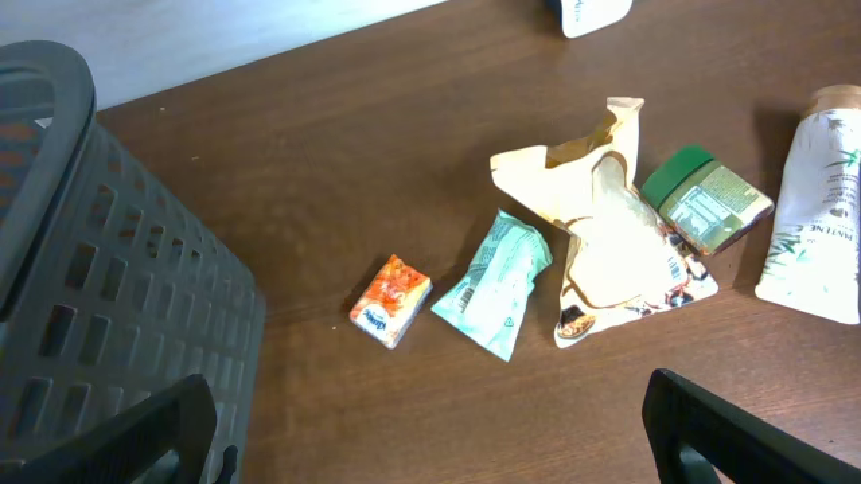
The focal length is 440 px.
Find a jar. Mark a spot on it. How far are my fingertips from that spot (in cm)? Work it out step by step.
Where the fingertips would meet: at (427, 397), depth ~ 9.5 cm
Jar: at (706, 202), depth ~ 36.0 cm
Ahead = object depth - fingertip depth = 36.0 - 9.5 = 26.5 cm
Right of the fingertips ~ 23.0 cm
Down from the fingertips ~ -6.7 cm
Total distance = sqrt(ahead**2 + right**2 + down**2) = sqrt(26.5**2 + 23.0**2 + (-6.7)**2) = 35.7 cm
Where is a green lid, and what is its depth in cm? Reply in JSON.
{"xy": [689, 160], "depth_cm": 37.7}
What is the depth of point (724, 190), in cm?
35.8
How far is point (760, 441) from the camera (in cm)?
6.6
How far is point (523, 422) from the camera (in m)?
0.376
